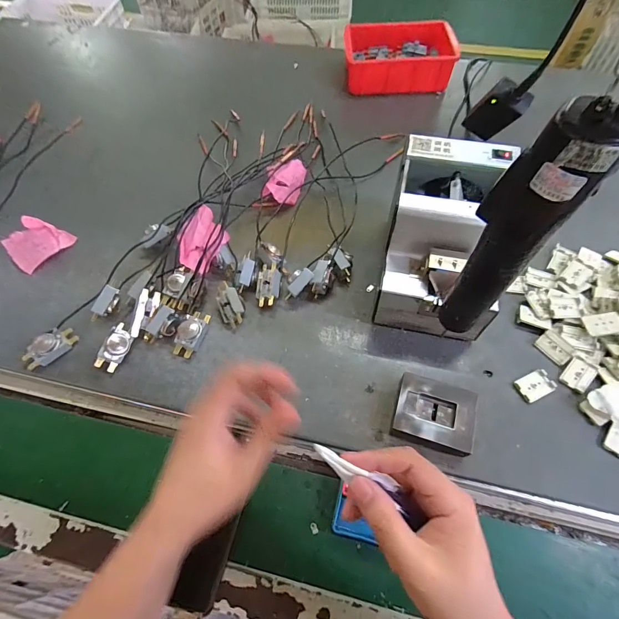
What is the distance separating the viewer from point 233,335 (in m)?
0.46

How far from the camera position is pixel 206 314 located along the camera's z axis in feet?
1.51

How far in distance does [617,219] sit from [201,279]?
58.2 cm

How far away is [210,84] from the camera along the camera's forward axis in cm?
83.7

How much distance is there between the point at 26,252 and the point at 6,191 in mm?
146

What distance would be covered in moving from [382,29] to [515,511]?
0.81 meters

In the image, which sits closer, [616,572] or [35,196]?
[616,572]

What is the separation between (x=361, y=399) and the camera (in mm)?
414

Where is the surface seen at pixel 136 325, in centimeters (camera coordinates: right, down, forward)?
(-21.2, 2.0, 44.3)

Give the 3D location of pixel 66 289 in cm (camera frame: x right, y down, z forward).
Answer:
(-33.3, -2.8, 49.6)

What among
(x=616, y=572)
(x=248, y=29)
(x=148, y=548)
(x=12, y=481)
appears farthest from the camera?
(x=248, y=29)

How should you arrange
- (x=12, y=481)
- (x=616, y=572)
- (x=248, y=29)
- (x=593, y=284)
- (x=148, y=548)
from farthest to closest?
(x=248, y=29) → (x=593, y=284) → (x=12, y=481) → (x=616, y=572) → (x=148, y=548)

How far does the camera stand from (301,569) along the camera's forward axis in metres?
0.37

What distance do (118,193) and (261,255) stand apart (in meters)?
0.38

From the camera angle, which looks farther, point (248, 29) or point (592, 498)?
point (248, 29)

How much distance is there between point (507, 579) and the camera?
1.262 ft

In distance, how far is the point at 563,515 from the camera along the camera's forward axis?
14.92 inches

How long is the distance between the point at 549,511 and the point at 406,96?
69.8 cm

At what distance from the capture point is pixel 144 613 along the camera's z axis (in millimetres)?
258

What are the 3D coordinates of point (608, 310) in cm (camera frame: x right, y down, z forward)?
(35.6, 0.2, 43.0)

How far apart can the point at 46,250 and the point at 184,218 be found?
0.690 ft

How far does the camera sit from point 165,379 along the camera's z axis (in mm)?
428

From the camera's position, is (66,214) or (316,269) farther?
(66,214)
